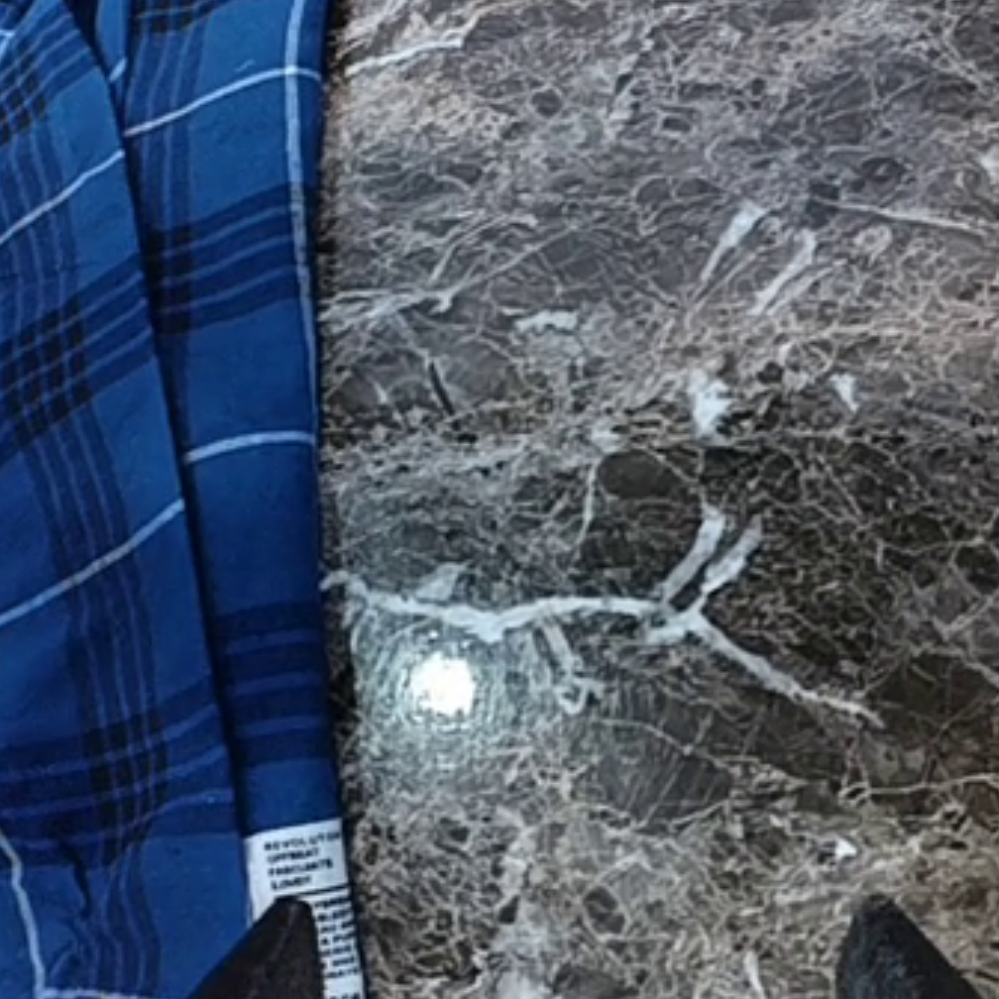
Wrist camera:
With pixel x growing to the right, is the gripper's x-coordinate larger or smaller than the white care label at column 289, row 860's in the camera image? -> larger
Suppose a robot must pull the blue cloth at column 57, row 682, not push it, so it lines up with the image centre. Which side of the blue cloth at column 57, row 682 should the gripper hold, left or right? -> right
I want a half-size crop that includes the white care label at column 289, row 860. Which half do I discard, right or left? -> right
